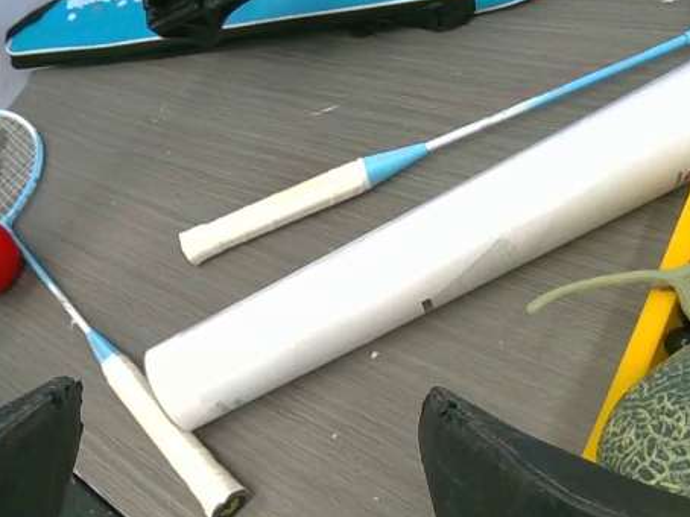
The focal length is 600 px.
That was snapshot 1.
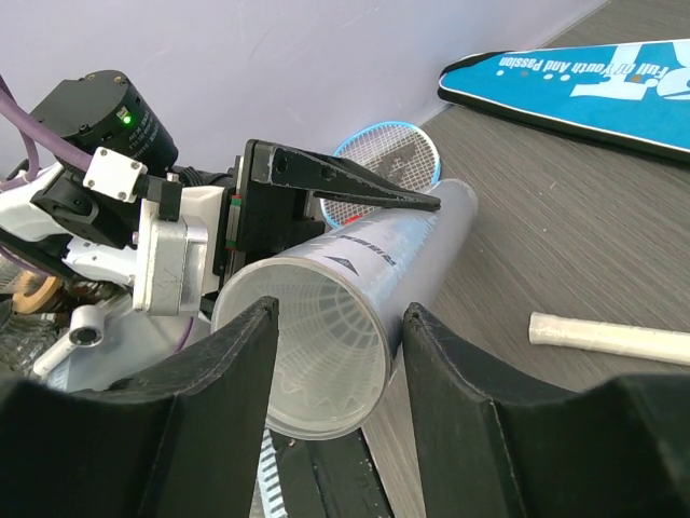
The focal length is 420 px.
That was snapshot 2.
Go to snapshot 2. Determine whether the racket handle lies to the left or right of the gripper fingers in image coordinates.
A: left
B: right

B

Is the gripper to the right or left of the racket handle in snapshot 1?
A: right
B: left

A

